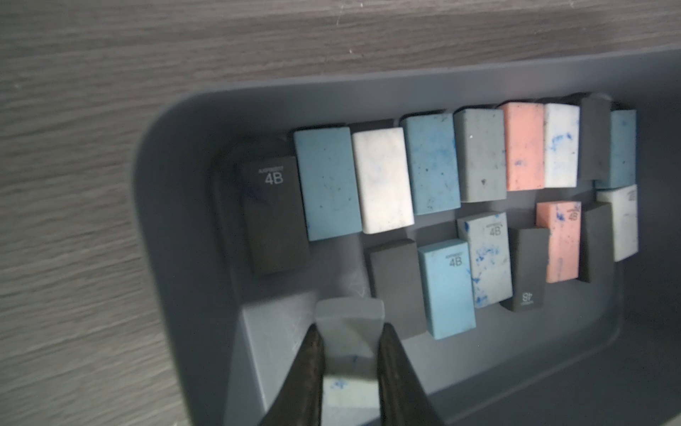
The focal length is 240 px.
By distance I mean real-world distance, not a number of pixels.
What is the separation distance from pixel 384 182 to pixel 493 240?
0.227 ft

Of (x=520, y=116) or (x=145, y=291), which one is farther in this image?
(x=520, y=116)

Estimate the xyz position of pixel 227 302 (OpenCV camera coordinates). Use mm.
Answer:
(-50, 38, 99)

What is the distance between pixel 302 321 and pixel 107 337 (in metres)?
0.080

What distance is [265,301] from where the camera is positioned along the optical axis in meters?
0.111

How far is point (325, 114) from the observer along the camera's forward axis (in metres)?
0.093

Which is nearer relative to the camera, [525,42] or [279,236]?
[279,236]

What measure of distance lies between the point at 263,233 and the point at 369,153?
5.6 centimetres

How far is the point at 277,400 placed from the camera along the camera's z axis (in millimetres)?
60

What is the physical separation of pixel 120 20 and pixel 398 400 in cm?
15.4

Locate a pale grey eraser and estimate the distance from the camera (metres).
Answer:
[348,313], 0.082 metres

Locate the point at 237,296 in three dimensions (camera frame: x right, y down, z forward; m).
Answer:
(-0.050, 0.039, 0.108)

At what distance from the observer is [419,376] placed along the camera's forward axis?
0.137m

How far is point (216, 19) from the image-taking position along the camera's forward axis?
0.324 ft

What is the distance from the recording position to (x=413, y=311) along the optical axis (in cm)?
12.1

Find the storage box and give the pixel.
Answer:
(176, 185)

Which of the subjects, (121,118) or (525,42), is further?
(525,42)

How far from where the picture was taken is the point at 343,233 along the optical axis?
108mm

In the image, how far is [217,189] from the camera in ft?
0.335
